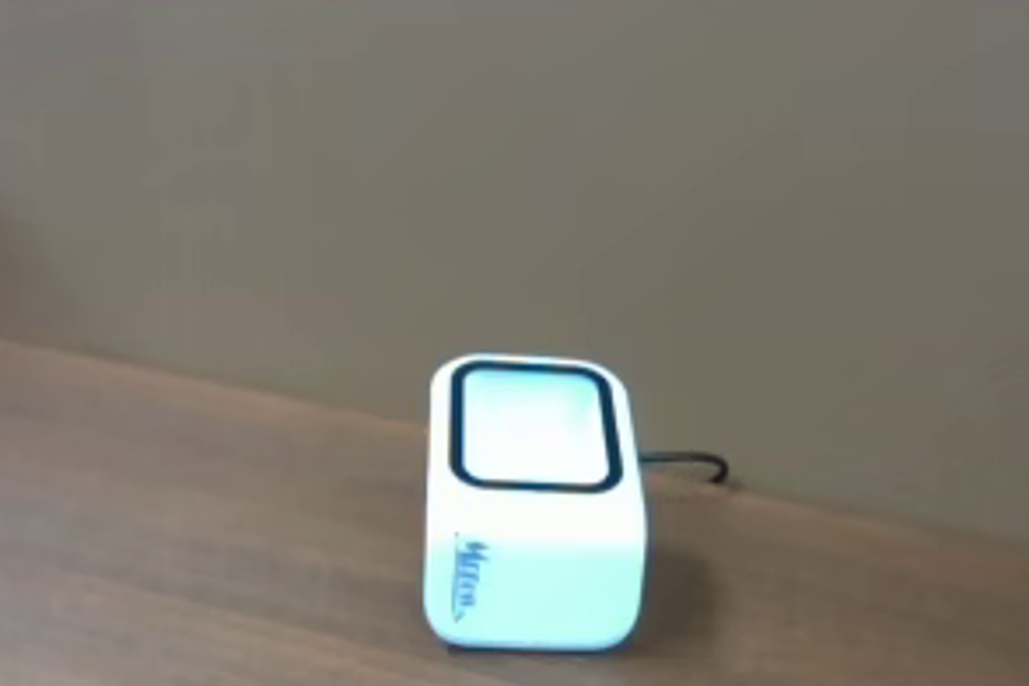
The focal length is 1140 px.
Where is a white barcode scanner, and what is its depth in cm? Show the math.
Position in the image: (533, 565)
Edge pixels: (427, 499), (640, 506)
Apparent span = sqrt((640 - 427)^2 + (506 - 499)^2) = 213 px
True span ≈ 8.7 cm
Distance from the camera = focal length * true span / apparent span = 1140 * 8.7 / 213 = 46.6 cm
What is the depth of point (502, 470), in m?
0.47
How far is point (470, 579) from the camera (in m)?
0.46
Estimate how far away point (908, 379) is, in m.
0.59
